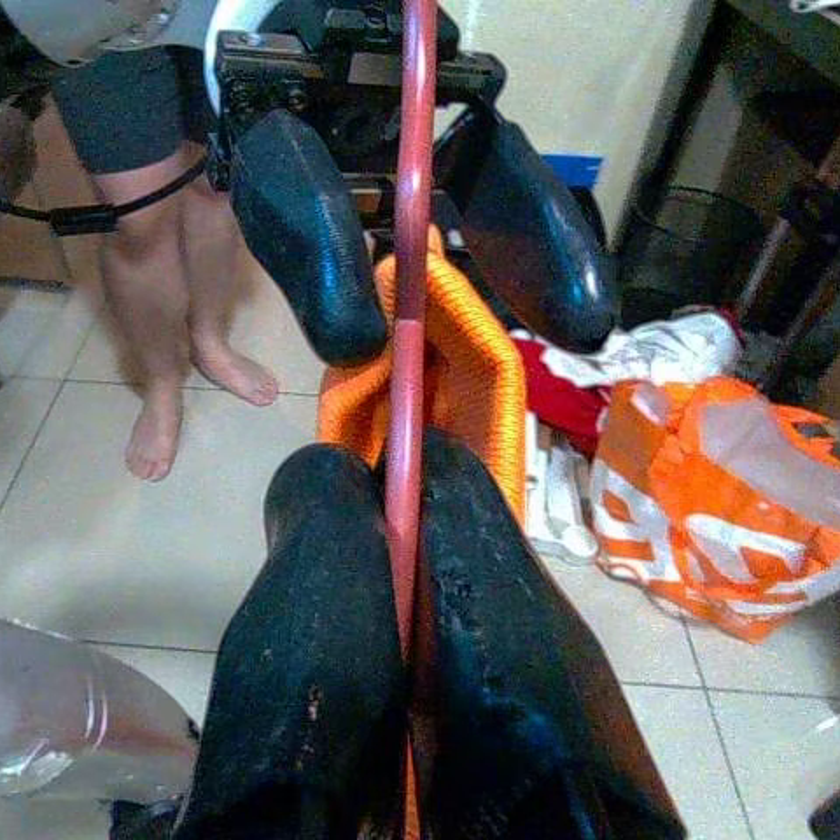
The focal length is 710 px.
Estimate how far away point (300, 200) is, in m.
0.119
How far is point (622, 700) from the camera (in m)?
0.059
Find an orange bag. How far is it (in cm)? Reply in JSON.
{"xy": [732, 508], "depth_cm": 84.7}
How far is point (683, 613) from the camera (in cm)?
100.4
